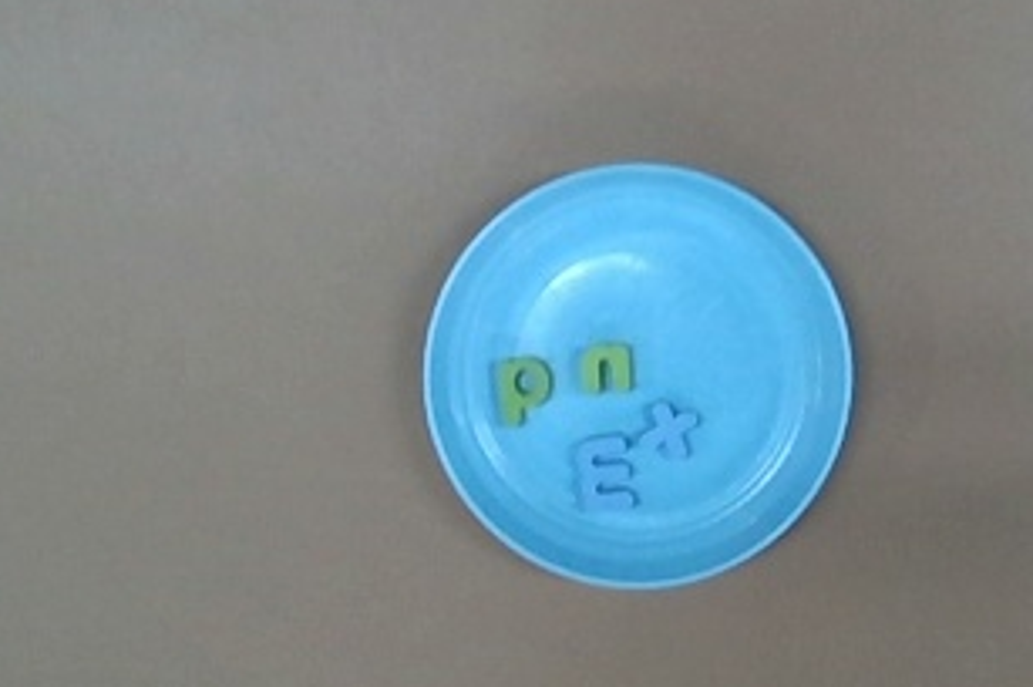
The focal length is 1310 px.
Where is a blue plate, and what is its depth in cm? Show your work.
Pixel: (637, 362)
Edge pixels: (425, 377), (849, 377)
Apparent size = 849 - 425 = 424 px
Real size ≈ 19.9 cm
Distance from the camera = focal length · real size / apparent size = 1310 · 19.9 / 424 = 61.5 cm
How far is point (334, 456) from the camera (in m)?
0.634
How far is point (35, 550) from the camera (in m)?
0.631
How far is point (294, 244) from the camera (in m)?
0.625
